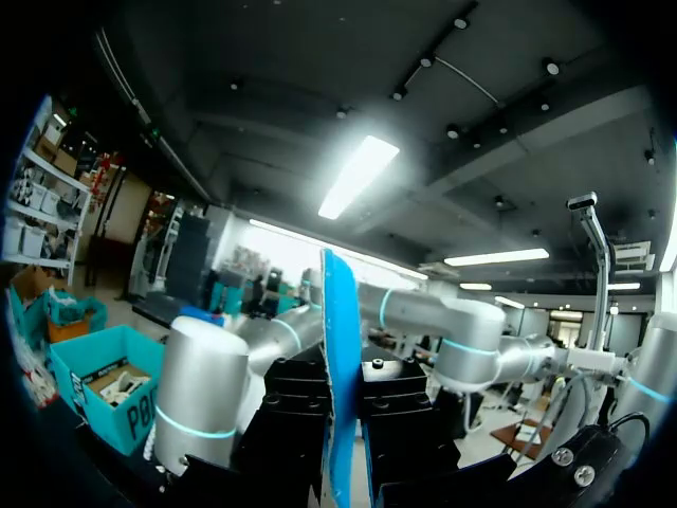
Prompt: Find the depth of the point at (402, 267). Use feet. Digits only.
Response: 21.0

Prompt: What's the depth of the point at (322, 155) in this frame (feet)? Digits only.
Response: 11.2

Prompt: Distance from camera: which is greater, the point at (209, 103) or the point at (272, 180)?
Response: point at (272, 180)

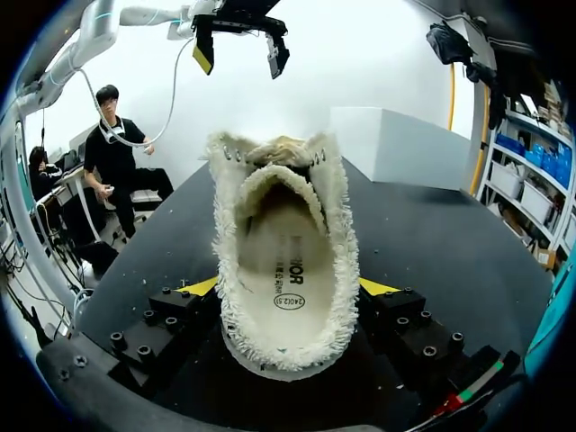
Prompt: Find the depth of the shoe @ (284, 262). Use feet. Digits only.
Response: 0.4

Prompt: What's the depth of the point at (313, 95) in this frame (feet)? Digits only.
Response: 4.1

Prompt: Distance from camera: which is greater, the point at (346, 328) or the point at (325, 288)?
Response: point at (325, 288)

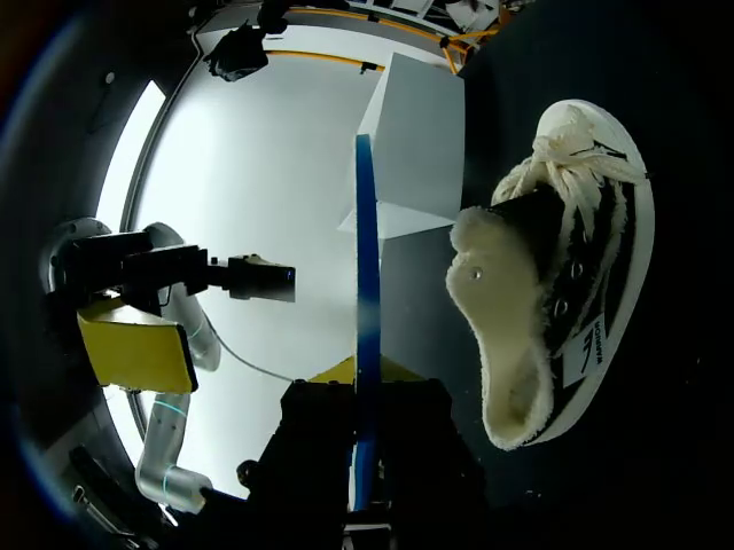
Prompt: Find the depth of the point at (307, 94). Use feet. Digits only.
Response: 4.2

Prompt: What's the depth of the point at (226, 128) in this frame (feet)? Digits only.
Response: 4.2

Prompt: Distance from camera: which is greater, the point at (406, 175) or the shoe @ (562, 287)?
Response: point at (406, 175)

